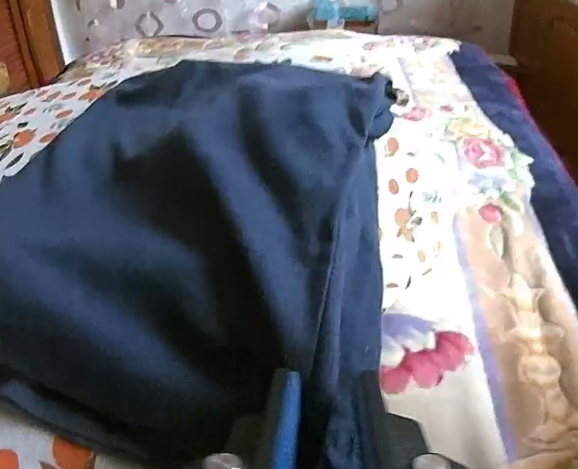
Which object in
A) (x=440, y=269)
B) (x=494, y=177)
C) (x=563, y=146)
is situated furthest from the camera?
(x=563, y=146)

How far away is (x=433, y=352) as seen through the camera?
0.472 meters

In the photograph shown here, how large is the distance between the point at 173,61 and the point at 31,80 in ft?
1.712

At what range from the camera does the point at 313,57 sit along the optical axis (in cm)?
126.0

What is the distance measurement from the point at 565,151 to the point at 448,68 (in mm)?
663

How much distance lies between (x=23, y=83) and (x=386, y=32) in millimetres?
1626

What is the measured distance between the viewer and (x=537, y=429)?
40.6 centimetres

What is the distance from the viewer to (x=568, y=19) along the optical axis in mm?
1319

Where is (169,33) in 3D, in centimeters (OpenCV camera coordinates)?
(-63.4, -105.8, 207.5)

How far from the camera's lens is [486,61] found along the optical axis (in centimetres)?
124.9

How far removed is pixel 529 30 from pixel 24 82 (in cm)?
206.4

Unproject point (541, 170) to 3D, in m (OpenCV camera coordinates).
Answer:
(0.499, -0.140, 0.772)

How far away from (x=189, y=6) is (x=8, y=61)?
3.571ft

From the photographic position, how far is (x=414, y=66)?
1.197 m

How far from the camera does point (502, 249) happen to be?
2.014ft

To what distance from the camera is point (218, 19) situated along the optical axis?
2.012m

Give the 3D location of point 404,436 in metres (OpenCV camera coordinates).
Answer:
(0.024, 0.043, 0.085)

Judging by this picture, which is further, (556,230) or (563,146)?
(563,146)

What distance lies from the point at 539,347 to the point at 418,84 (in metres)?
0.828

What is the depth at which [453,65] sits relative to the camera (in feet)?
3.982

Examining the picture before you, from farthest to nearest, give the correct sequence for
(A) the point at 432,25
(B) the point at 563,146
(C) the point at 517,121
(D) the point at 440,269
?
(A) the point at 432,25
(B) the point at 563,146
(C) the point at 517,121
(D) the point at 440,269

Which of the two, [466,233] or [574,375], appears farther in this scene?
[466,233]

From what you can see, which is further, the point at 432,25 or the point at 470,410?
the point at 432,25
